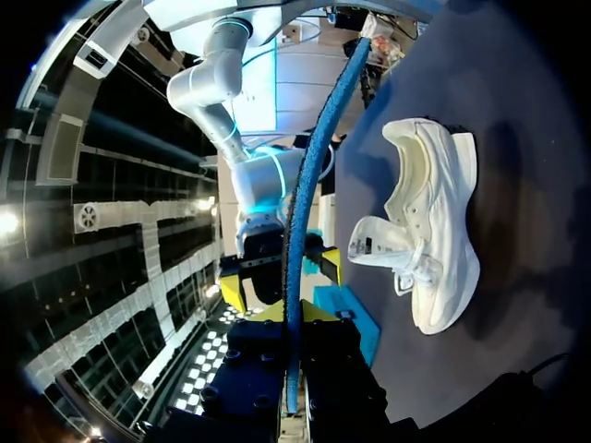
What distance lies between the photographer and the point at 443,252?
16.6 cm

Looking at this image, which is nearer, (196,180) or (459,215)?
(459,215)

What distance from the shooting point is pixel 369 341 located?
1.364 ft

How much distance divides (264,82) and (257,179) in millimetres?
1730

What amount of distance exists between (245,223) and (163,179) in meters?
5.699

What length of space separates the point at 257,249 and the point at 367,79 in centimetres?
279.4

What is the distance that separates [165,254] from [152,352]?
2.890m

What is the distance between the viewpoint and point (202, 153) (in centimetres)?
571.6

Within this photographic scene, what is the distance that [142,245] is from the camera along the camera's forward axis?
3.791 meters

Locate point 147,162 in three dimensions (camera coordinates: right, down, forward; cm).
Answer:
(-380.5, -164.2, 381.4)

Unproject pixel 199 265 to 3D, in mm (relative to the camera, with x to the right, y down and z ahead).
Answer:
(-3282, 1352, 6091)

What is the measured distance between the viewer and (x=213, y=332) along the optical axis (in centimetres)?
567.6

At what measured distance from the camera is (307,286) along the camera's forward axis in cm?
259.6

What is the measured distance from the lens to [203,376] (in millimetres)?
4440

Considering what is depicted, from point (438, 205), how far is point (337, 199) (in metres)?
0.830

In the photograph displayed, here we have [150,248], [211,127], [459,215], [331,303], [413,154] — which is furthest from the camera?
[150,248]

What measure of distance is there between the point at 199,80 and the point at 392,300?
66.8 cm

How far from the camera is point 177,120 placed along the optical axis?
4.326 m

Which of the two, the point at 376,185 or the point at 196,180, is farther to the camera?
the point at 196,180

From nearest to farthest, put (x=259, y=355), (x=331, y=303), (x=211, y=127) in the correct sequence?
(x=259, y=355), (x=211, y=127), (x=331, y=303)

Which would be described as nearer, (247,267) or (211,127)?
(247,267)

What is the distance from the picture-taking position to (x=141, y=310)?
3.395 metres

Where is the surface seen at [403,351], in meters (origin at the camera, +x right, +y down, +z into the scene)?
(0.224, 0.257, 0.294)
